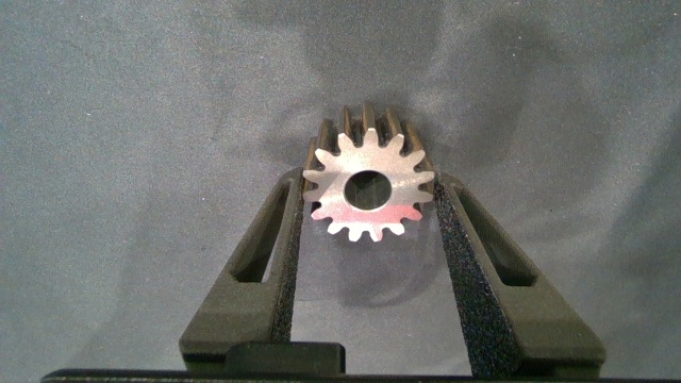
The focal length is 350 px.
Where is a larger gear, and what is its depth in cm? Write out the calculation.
Pixel: (369, 200)
Edge pixels: (303, 172), (433, 172)
Size in pixels = 433 - 303 = 130 px
True size ≈ 4.1 cm
Distance from the camera = focal length · true size / size in pixels = 350 · 4.1 / 130 = 11.0 cm
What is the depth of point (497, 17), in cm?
10.6
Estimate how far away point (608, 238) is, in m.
0.154
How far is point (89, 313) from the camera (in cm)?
18.1
